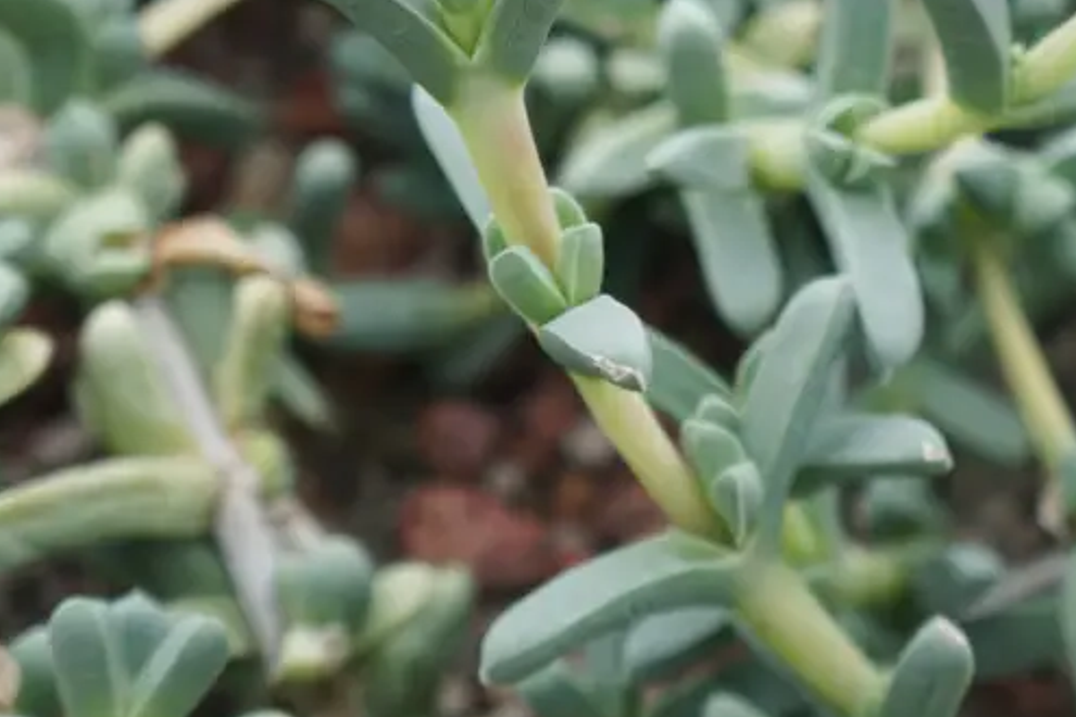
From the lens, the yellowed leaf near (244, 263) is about 29.4 centimeters away.
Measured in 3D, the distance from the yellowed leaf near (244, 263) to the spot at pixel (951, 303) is 6.4 centimeters.
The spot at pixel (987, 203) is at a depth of 29.0 centimeters.
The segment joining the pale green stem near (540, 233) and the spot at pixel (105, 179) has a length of 7.1 centimeters.
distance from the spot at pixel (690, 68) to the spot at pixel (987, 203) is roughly 3.1 centimeters
